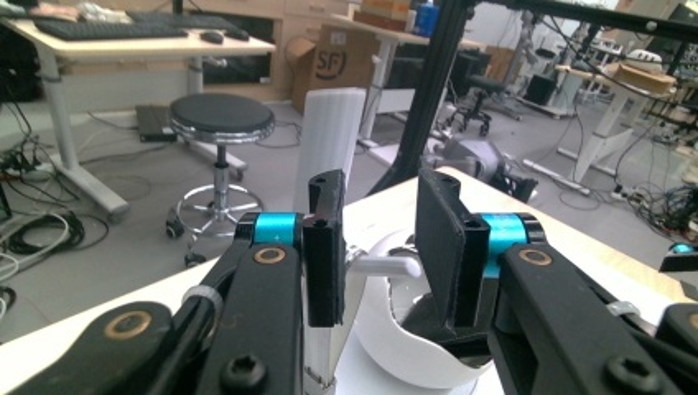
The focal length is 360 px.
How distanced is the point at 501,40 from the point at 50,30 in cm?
439.3

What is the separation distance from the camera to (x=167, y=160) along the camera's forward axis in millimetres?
1748

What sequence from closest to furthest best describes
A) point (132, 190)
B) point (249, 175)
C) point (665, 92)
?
point (132, 190) → point (249, 175) → point (665, 92)

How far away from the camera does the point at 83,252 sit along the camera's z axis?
3.850 ft

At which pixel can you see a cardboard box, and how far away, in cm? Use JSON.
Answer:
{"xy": [341, 61], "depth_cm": 245.1}

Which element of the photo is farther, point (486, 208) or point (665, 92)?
point (665, 92)

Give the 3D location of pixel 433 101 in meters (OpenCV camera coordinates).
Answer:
(0.322, -0.367, 1.364)

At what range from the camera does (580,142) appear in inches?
136.75

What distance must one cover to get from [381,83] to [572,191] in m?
1.483

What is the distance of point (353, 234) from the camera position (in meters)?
0.487

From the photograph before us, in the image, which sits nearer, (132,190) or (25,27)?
(25,27)

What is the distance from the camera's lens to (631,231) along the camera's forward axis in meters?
2.078

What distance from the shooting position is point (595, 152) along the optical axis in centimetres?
235.1

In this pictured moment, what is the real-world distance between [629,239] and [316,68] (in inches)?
84.71

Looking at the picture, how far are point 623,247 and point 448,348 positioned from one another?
2.169 meters

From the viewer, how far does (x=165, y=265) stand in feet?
3.930

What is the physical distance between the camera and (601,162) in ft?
9.650

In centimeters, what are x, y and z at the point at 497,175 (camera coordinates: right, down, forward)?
(82.9, -12.3, 198.9)
